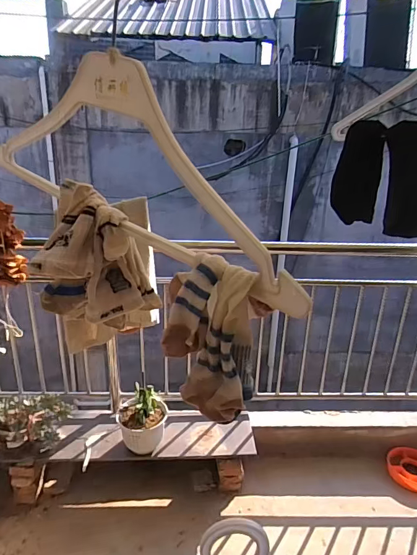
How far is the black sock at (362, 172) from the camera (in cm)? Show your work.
Edges: (368, 120), (347, 225)
Physical size: about 16.1 cm
Size in the image = sqrt((368 - 347)^2 + (225 - 120)^2) = 107 px
Focal length: about 380 px
Distance = focal length * physical size / size in the image = 380 * 16.1 / 107 = 57.2 cm
